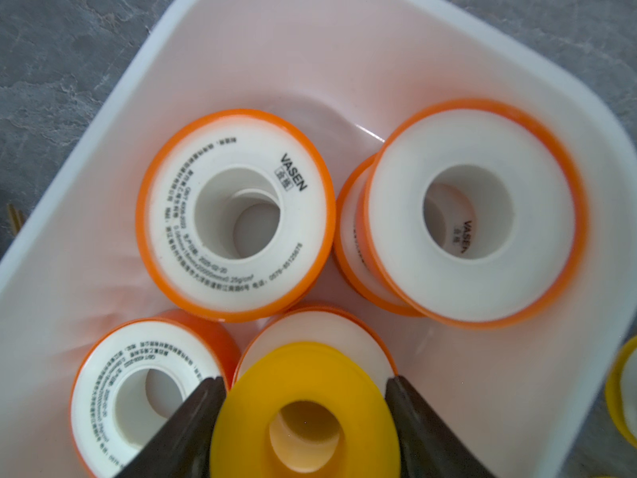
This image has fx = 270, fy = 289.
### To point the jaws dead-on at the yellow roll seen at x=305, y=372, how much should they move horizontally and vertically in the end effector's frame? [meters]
Move 0.000 m to the left and 0.020 m up to align with the yellow roll seen at x=305, y=372.

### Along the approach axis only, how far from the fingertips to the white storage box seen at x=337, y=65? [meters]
0.074 m from the fingertips.

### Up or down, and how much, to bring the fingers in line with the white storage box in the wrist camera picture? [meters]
Just 0.099 m up.

